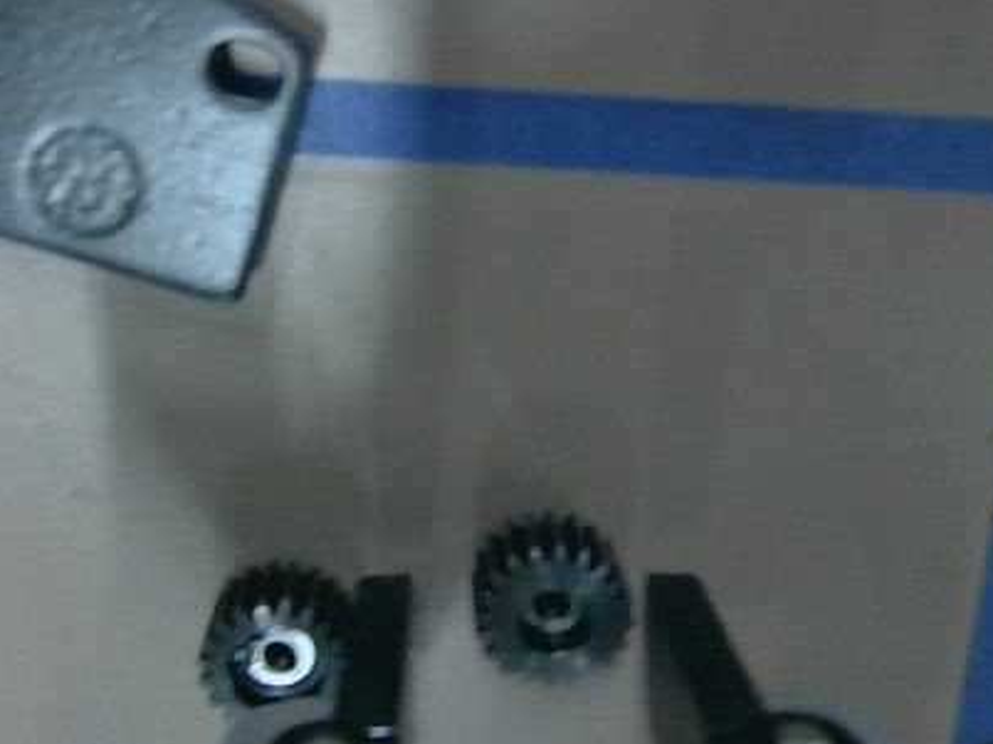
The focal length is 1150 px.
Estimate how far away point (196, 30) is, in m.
0.136
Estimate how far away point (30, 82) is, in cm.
13.7
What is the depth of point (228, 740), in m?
0.125
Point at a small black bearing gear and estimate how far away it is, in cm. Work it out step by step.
Position in the image: (549, 589)
Edge pixels: (536, 514), (564, 677)
Span in the image = √((564 - 536)² + (677 - 514)²) = 165 px
Physical span ≈ 2.2 cm
Distance from the camera = focal length · physical span / span in the image = 1150 · 2.2 / 165 = 15.3 cm
